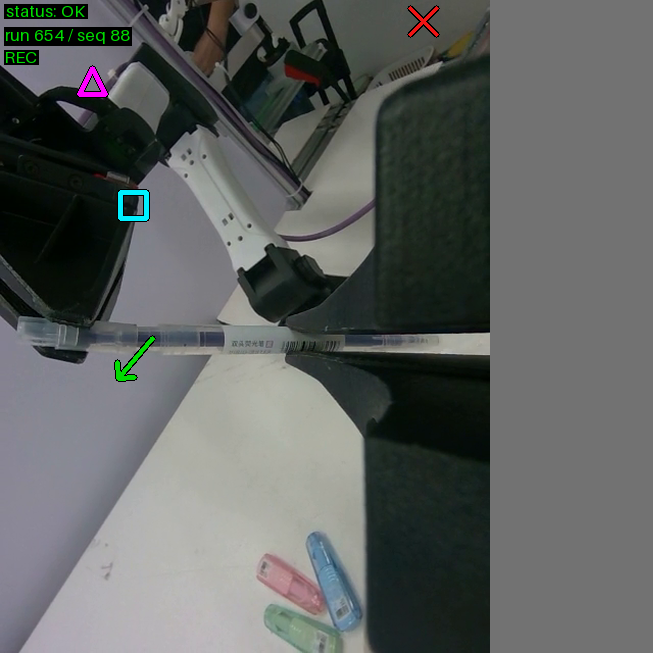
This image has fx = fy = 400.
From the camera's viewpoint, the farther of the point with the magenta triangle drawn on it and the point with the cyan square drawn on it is the point with the magenta triangle drawn on it.
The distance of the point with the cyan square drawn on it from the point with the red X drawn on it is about 242 cm.
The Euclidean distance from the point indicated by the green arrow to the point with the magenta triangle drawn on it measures 48 cm.
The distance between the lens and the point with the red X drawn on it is 192 cm.
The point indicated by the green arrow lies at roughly 71 cm from the camera.
